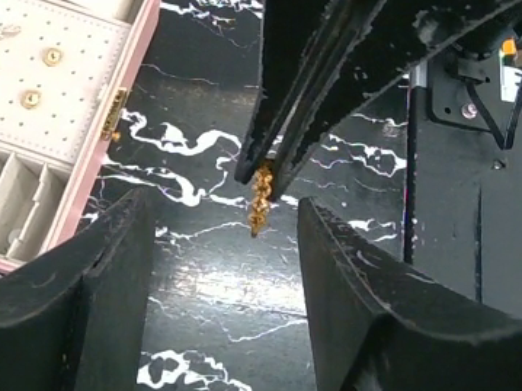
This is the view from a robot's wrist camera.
Operator: If you pull the gold stud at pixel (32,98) toward the centre of the photo, on which side of it are you, left or right?
A: left B: right
Robot: B
Operator: Which half of the frame is the worse place to drop a tool that must not touch the gold stud, left or right?
A: left B: right
Robot: A
